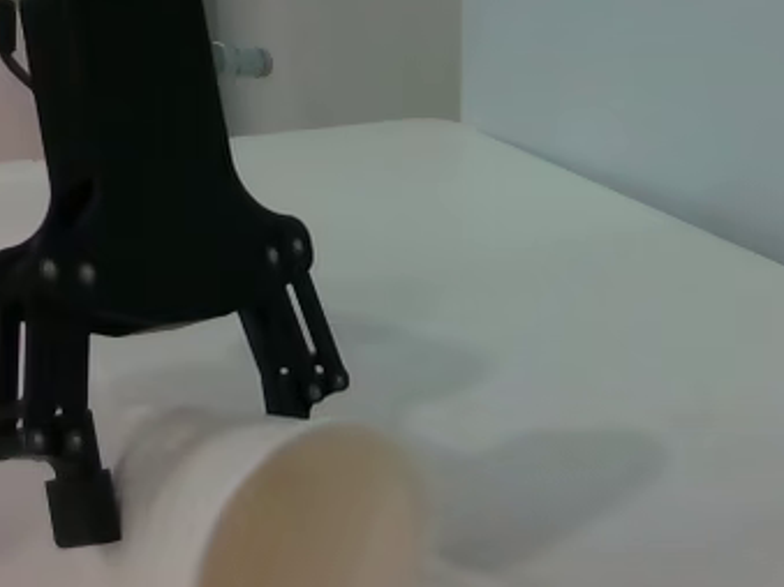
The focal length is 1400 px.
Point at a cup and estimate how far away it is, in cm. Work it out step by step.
Pixel: (274, 555)
Edge pixels: (110, 551), (418, 582)
Apparent size = √((418 − 110)² + (582 − 551)²) = 310 px
True size ≈ 7.7 cm
Depth = focal length × true size / apparent size = 1400 × 7.7 / 310 = 34.8 cm
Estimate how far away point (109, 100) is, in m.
0.333
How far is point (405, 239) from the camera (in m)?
0.697
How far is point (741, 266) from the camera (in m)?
0.659
